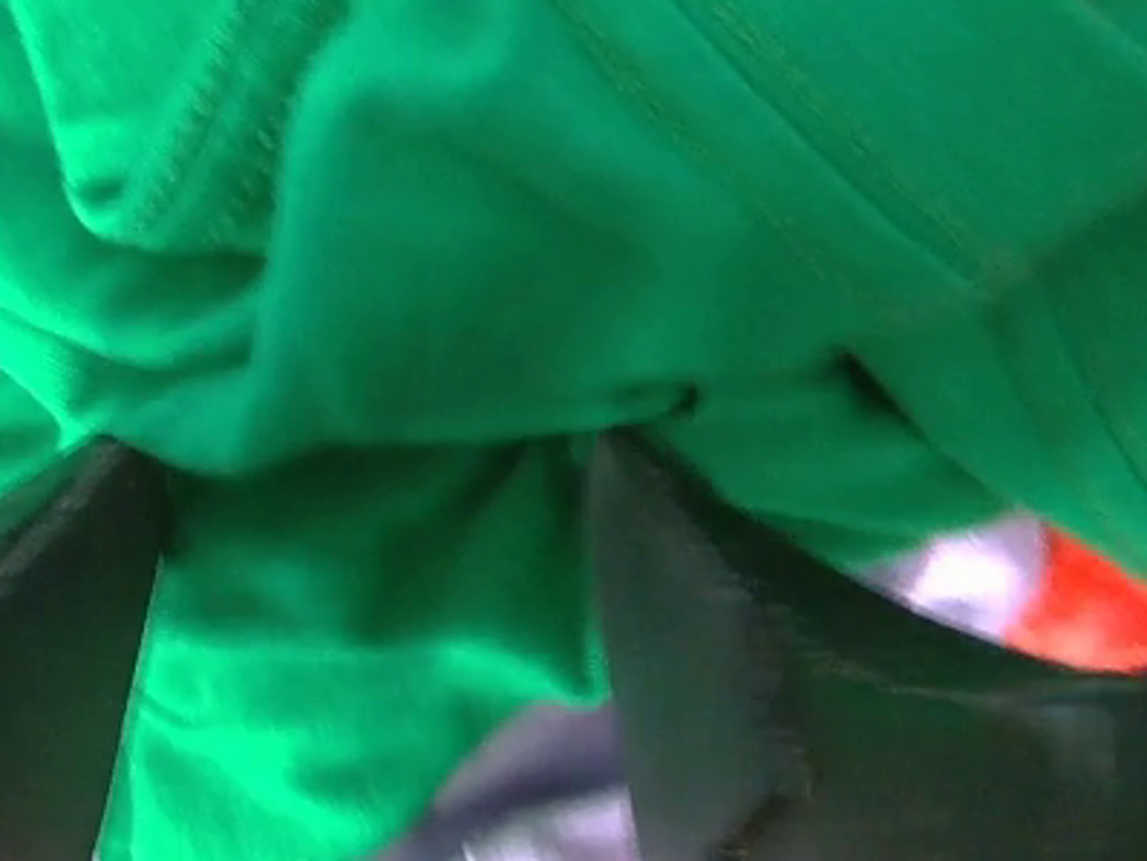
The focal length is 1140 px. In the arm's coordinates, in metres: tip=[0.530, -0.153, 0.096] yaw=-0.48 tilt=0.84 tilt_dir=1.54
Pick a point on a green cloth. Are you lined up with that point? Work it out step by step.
Green cloth: at (597, 99)
Where the gripper would land if it went straight down: (371, 443)
Offset right in the picture ≈ 0.042 m
Offset up in the picture ≈ 0.043 m
Picture right, in the arm's axes = (cos(yaw), sin(yaw)) = (cos(-0.48), sin(-0.48)) = (0.887, -0.462)
Picture up, in the arm's axes = (-sin(yaw), cos(yaw)) = (0.462, 0.887)
Move = offset right * picture right + offset up * picture up = 0.042 * (0.887, -0.462) + 0.043 * (0.462, 0.887) = (0.057, 0.019) m
New position = tip + move = (0.530, -0.153) + (0.057, 0.019) = (0.587, -0.134) m
Length of the move = sqrt(0.057^2 + 0.019^2) = 0.060 m
Lined up (within 0.02 m)? 0.060 >= 0.02, so no
